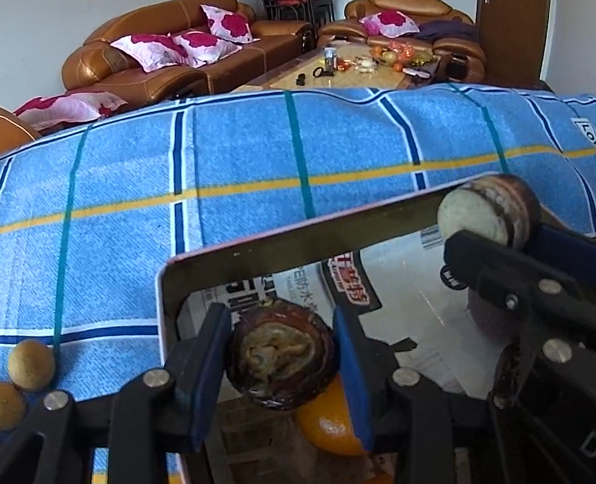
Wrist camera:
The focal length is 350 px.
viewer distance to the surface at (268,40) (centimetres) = 252.0
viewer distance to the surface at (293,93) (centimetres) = 23.5
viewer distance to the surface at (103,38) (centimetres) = 171.0
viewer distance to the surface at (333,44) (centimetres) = 230.4
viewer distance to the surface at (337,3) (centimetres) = 326.4
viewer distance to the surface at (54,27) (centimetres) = 149.1
